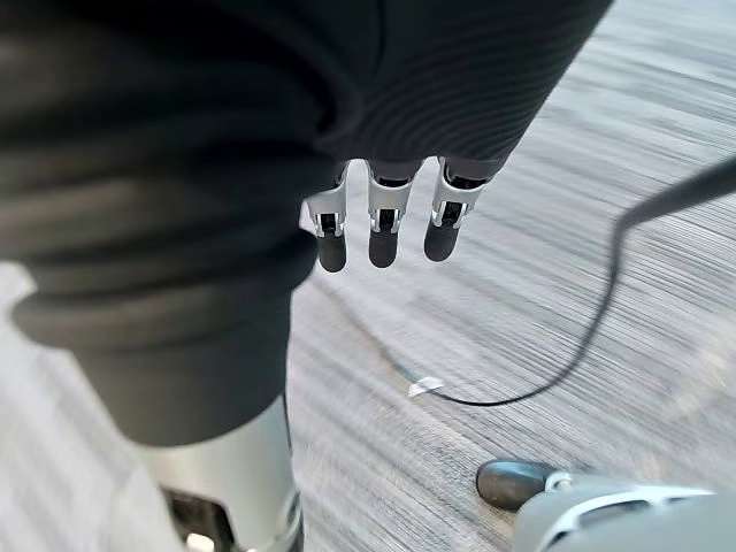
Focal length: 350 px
I want to know how far the spot at pixel (376,297) is from the camera. Give it in cm. Format: JSON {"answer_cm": 62.3}
I want to know how far the spot at pixel (622,360) is from the camera. Give it in cm. Format: JSON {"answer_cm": 49.5}
I want to know how far the spot at pixel (252,281) is from the camera. Give it in cm. Format: JSON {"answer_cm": 5.5}
I want to know how far the spot at pixel (393,401) is from the camera. Give it in cm. Format: JSON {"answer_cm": 56.6}
I want to know how far the spot at pixel (557,61) is from the camera. Give it in cm. Format: JSON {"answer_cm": 6.5}
